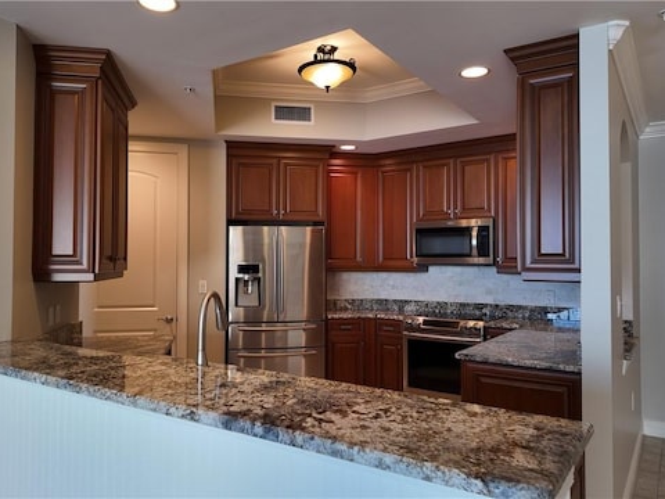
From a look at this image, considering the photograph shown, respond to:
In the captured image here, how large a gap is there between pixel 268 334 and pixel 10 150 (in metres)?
2.61

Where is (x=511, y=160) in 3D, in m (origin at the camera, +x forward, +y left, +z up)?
(4.22, -1.52, 0.76)

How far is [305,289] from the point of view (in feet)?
14.5

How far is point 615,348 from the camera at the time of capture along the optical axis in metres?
2.30

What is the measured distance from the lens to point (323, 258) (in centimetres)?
450

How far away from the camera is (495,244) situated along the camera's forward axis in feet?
14.1

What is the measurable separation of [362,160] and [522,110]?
96.6 inches

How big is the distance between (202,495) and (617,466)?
220 centimetres

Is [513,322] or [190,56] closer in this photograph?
[190,56]

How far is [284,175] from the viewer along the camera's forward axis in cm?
447

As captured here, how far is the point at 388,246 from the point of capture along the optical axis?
15.8ft

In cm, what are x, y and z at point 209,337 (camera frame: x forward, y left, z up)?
(432, 109, -78)

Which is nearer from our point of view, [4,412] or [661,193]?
[4,412]

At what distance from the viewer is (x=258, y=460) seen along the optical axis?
1.08 meters

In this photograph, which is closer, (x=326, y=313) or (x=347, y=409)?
(x=347, y=409)

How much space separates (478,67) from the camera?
2.72 meters

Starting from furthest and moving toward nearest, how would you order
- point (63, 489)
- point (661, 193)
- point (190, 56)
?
1. point (661, 193)
2. point (190, 56)
3. point (63, 489)

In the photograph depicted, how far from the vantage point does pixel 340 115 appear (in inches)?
168

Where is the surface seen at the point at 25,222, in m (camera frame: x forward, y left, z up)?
(2.27, 1.44, 0.13)

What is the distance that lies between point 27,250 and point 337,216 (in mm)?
2993

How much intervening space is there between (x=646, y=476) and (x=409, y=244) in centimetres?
249

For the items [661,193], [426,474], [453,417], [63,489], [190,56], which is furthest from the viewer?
[661,193]

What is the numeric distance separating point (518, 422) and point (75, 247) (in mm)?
2187
